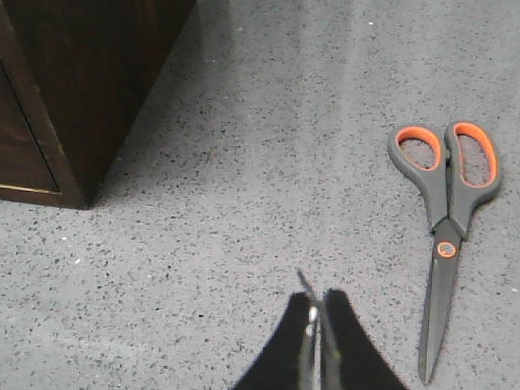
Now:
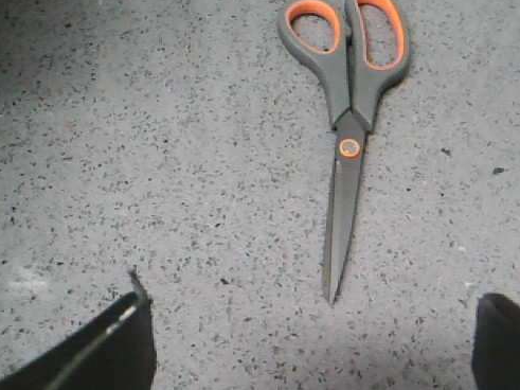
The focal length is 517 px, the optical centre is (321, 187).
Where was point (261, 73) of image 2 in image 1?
[371, 181]
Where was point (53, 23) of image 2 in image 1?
[212, 129]
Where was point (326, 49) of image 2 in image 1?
[428, 167]
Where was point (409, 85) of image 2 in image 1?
[499, 203]
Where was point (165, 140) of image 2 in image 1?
[291, 226]
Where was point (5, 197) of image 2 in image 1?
[164, 257]
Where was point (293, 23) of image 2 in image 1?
[401, 145]
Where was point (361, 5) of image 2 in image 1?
[459, 135]
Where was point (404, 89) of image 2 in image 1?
[494, 206]
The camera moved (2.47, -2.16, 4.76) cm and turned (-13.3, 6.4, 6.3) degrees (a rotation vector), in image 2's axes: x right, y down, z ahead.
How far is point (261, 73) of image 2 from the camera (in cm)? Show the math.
Match in image 1: (371, 181)
Lens distortion: small
With the camera's turn undone = (371, 181) rotated by (13.3, -6.4, -6.3) degrees = (306, 56)
Disparity in x = 306 - 261 = 45 px
Pixels from centre = 306 - 321 = -15 px
Depth = (focal length * move right - pixels from centre * move ahead) / disparity = (517 * 2.47 - (-15) * 4.76) / 45 = (1276.99 - (-71.4)) / 45 = 1348.39 / 45 = 30.0 cm
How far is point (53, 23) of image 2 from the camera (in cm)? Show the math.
Match in image 1: (212, 129)
Lens distortion: small
With the camera's turn undone = (212, 129) rotated by (13.3, -6.4, -6.3) degrees = (129, 15)
Disparity in x = 129 - 53 = 76 px
Pixels from centre = 129 - 321 = -192 px
Depth = (focal length * move right - pixels from centre * move ahead) / disparity = (517 * 2.47 - (-192) * 4.76) / 76 = (1276.99 - (-913.92)) / 76 = 2190.91 / 76 = 28.8 cm
